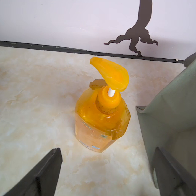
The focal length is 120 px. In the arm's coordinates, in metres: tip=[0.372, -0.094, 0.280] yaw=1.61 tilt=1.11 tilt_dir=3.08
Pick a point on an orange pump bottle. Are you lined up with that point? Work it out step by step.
Orange pump bottle: pixel (101, 117)
Where the gripper would land if lowered straight down: (86, 174)
Error right in the image ~ 0.006 m
Error up in the image ~ 0.058 m
Image right, in the arm's axes = (cos(yaw), sin(yaw)) = (cos(1.61), sin(1.61)) = (-0.039, 0.999)
Image up, in the arm's axes = (-sin(yaw), cos(yaw)) = (-0.999, -0.039)
Move = error right * image right + error up * image up = 0.006 * (-0.039, 0.999) + 0.058 * (-0.999, -0.039) = (-0.058, 0.004) m
Target = tip + move = (0.372, -0.094) + (-0.058, 0.004) = (0.314, -0.090) m
Distance to move = sqrt((-0.058)**2 + 0.004**2) = 0.058 m
Lined up (within 0.02 m)? 0.058 >= 0.02, so no
